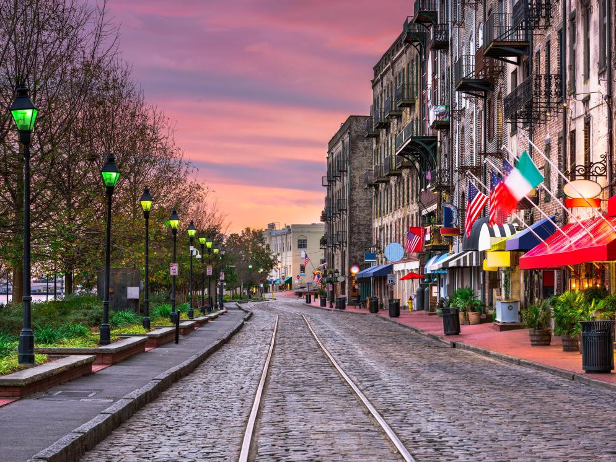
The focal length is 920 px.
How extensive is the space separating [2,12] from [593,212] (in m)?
17.5

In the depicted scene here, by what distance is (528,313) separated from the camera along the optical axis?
27151 millimetres

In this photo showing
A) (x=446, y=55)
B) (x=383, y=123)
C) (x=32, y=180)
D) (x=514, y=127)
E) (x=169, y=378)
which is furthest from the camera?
(x=383, y=123)

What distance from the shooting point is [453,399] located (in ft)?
48.5

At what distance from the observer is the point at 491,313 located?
135 feet

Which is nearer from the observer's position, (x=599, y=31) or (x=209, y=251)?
(x=599, y=31)

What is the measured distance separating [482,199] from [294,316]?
26428 mm

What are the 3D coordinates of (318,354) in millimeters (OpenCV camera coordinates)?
(287, 3471, 25807)

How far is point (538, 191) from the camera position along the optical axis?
111ft

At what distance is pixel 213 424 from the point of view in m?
12.4

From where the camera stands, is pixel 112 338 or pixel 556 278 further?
pixel 556 278

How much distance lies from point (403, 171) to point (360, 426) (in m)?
55.6

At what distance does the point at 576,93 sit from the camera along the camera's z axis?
29.0 metres

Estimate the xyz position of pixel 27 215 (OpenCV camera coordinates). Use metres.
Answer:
(-4.77, -0.27, 15.65)

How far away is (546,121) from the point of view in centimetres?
3217

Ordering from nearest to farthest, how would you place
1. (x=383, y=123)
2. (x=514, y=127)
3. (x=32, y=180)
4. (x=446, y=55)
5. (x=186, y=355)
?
(x=186, y=355) < (x=32, y=180) < (x=514, y=127) < (x=446, y=55) < (x=383, y=123)

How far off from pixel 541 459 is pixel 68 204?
19192 mm

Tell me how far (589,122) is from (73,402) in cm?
1983

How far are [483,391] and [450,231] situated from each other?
32786mm

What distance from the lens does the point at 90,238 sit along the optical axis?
30160 millimetres

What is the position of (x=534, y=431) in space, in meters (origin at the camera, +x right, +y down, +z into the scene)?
(2.82, 2.50, 11.43)

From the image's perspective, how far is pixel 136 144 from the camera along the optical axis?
43.1m

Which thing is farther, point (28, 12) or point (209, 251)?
point (209, 251)
